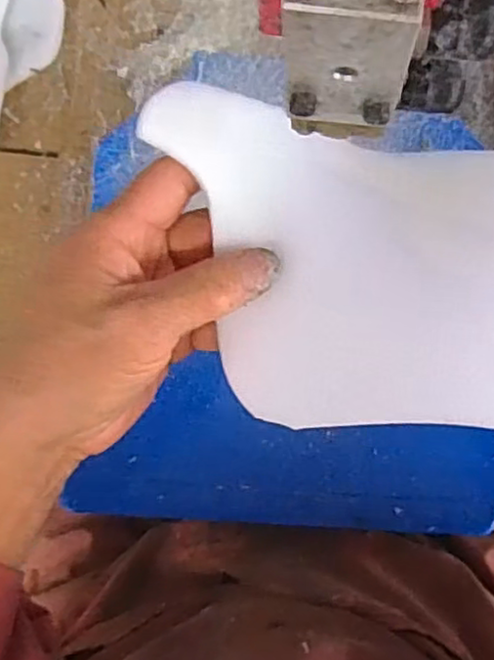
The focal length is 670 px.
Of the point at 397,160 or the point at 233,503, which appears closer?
the point at 397,160

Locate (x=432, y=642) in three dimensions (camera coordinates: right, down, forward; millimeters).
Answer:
(118, 196, 404)

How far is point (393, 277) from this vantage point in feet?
0.915

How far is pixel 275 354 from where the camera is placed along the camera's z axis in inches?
11.15

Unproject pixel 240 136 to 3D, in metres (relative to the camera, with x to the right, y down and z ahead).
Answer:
(-0.001, -0.080, 0.279)

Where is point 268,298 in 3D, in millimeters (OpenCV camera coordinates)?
(11, -14, 285)

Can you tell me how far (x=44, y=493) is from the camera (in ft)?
0.938

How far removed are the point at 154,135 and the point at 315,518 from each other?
0.937 feet

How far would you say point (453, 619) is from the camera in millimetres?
426

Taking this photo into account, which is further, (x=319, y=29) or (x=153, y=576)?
(x=153, y=576)

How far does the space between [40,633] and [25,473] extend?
11.7cm

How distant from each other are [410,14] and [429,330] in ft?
0.481

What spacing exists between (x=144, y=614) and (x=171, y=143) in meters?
0.344

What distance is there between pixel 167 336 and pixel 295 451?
0.724 feet

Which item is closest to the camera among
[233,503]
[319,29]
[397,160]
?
[319,29]

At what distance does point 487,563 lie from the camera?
48.5 centimetres

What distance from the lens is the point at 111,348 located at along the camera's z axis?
25.5cm

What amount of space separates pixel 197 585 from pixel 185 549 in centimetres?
3.1

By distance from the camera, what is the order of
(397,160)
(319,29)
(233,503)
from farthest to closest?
(233,503) > (397,160) > (319,29)

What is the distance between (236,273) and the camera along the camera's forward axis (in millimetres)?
273

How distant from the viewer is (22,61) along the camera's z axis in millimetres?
488

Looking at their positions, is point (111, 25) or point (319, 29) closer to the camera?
point (319, 29)

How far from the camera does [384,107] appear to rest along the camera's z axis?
20.1cm
